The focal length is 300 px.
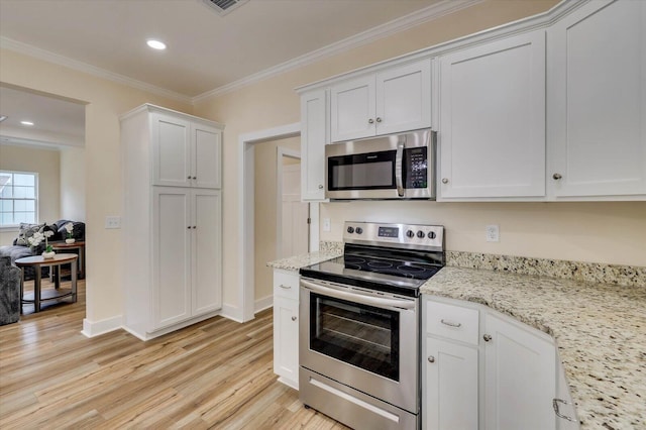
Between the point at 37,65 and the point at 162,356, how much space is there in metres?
2.86

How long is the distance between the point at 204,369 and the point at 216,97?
297 centimetres

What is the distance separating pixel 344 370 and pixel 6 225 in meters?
8.27

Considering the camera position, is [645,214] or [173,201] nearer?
[645,214]

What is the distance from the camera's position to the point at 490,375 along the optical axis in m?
1.36

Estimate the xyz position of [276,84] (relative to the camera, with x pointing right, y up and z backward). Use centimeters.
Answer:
(-48, 134, -305)

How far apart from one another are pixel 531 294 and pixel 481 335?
1.00ft

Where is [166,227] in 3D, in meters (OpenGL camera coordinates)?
(-1.58, -0.13, -3.01)

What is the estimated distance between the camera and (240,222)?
3.39m

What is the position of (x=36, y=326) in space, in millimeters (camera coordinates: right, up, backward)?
(-3128, -1219, -3258)

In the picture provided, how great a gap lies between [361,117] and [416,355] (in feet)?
5.02

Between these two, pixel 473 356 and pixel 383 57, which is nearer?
pixel 473 356

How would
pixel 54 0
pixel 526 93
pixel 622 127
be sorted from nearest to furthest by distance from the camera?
pixel 622 127, pixel 526 93, pixel 54 0

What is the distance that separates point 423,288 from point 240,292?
2.43 metres

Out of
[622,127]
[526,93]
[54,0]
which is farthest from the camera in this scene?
[54,0]

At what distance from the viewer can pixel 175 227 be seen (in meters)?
3.09

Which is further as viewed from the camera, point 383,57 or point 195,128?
point 195,128

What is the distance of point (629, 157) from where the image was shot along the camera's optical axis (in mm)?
1252

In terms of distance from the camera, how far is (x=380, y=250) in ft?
7.39

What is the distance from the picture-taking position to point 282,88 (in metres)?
3.00

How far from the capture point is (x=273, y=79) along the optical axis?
121 inches

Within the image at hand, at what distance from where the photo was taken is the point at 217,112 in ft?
11.9

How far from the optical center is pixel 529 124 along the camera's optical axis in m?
1.52
